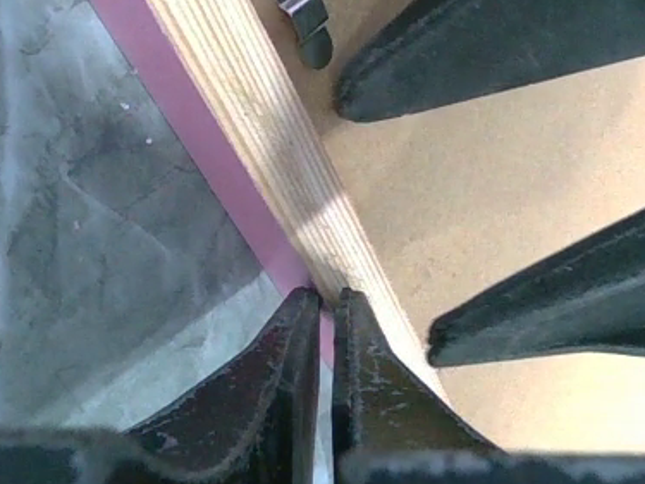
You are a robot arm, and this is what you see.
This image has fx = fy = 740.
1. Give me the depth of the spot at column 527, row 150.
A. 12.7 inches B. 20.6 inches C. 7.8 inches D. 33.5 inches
C
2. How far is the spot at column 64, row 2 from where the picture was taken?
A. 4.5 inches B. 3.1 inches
A
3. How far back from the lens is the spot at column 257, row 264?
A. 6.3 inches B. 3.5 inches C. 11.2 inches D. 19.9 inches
A
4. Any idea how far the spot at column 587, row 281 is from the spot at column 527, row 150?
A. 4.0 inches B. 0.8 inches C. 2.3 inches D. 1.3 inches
A
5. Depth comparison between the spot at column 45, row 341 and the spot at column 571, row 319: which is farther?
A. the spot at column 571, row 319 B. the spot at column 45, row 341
B
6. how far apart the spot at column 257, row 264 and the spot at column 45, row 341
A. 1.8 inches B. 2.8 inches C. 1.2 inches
A
